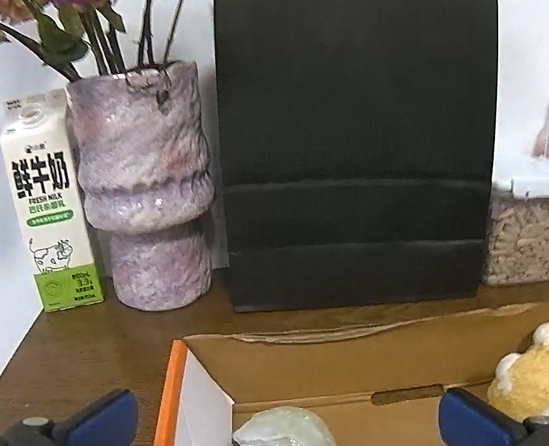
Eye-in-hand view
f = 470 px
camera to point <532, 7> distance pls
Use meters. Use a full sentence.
In this image, the depth of point <532, 7> is roughly 0.464 m.
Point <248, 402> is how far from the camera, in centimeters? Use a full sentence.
The z-distance from the camera to point <248, 402> is 33.2 cm.
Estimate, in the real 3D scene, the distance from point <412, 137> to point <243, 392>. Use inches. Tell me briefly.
Straight-line distance, point <412, 137> to point <243, 392>: 10.4 in.
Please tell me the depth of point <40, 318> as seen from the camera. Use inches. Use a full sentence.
From where the picture was taken, point <40, 318> is about 18.8 in away.
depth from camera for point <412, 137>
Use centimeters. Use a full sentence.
Point <412, 137> lies at roughly 41.4 cm from the camera.
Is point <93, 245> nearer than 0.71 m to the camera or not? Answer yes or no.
Yes
